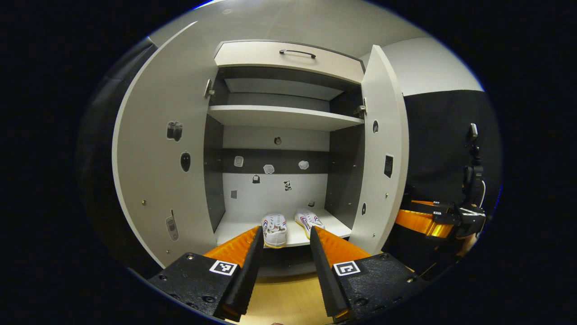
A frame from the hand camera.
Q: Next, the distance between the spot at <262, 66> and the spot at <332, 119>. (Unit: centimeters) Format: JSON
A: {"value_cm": 28.9}
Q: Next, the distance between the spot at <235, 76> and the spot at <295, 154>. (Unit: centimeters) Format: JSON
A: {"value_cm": 42.6}
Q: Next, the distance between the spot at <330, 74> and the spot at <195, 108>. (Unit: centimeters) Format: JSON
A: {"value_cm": 39.5}
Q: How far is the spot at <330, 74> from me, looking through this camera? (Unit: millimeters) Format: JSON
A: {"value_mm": 359}
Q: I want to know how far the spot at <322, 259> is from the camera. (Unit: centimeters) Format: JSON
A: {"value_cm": 7.9}
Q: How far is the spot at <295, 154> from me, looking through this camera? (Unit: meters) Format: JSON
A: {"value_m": 0.619}
